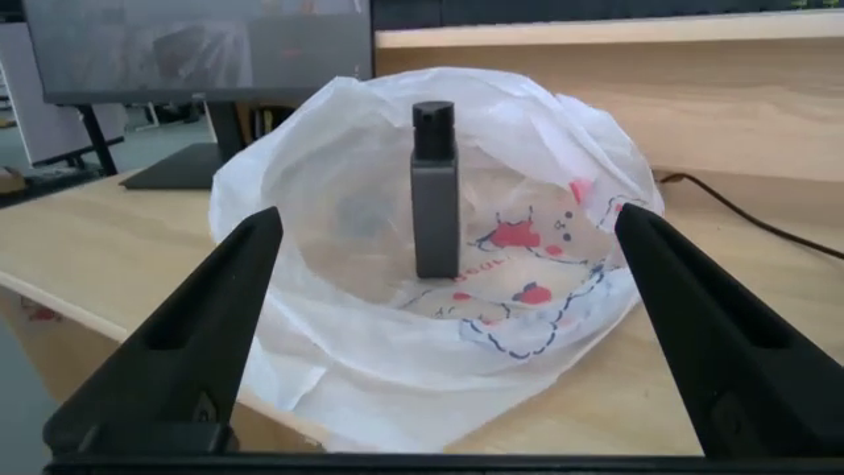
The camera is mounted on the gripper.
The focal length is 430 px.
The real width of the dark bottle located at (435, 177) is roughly 3.5 cm.
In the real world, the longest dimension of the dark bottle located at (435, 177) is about 13.8 cm.
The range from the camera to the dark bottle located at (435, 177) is 32.1 cm.
